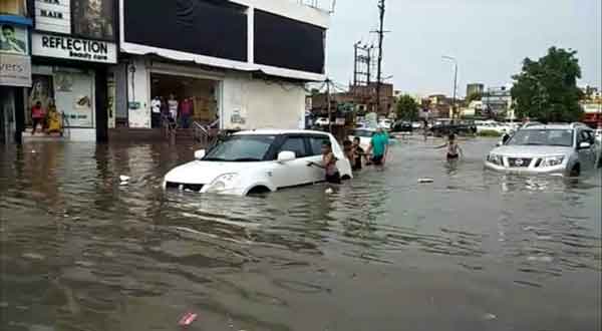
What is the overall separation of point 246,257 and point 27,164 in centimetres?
1023

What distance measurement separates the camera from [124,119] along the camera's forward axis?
27562mm

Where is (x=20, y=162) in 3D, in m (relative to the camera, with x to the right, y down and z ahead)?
(-6.93, -0.06, 14.61)

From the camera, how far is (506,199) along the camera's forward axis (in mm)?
10766

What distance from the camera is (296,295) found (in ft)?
15.7

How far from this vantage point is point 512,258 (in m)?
6.16

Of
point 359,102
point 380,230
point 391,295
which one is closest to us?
point 391,295

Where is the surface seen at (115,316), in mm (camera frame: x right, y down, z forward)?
(-1329, 1084, 4242)

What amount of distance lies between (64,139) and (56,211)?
16.7 m

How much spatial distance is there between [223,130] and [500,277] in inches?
1075

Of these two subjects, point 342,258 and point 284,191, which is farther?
point 284,191

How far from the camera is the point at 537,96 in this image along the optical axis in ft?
185

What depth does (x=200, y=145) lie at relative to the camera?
2481cm

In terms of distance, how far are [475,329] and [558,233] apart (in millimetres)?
4163

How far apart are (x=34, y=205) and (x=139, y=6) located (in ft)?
66.6

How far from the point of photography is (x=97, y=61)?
25000 millimetres

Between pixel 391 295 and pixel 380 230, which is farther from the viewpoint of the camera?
pixel 380 230

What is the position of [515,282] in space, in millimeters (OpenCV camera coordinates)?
(1915, 1045, 5281)

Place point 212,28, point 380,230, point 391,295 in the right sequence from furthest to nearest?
point 212,28 → point 380,230 → point 391,295

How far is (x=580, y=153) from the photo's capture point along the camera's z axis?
14.4 m

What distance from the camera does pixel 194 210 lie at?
8422mm

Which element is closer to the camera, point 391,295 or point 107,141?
point 391,295

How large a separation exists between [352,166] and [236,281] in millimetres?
11811
